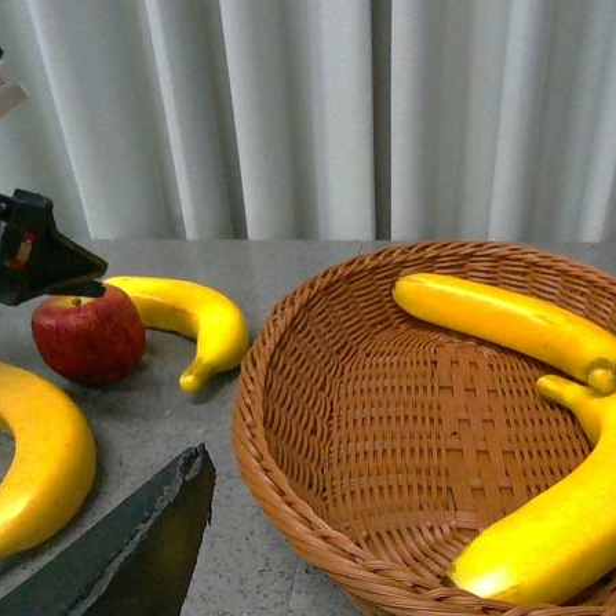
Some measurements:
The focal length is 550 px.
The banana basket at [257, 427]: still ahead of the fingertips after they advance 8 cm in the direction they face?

yes

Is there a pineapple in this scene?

No, there is no pineapple in the scene.

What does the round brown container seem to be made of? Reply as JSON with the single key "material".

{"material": "wicker"}

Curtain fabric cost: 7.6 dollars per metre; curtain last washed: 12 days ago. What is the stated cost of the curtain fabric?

The curtain fabric cost is 7.6 dollars per metre.

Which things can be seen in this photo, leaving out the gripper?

There are four bananas, a red apple, a woven basket, a grey tabletop and a pale curtain.

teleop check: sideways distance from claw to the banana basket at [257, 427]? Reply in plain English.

The TCP must translate sideways to align with the banana basket at [257, 427], by 6.3 cm left.

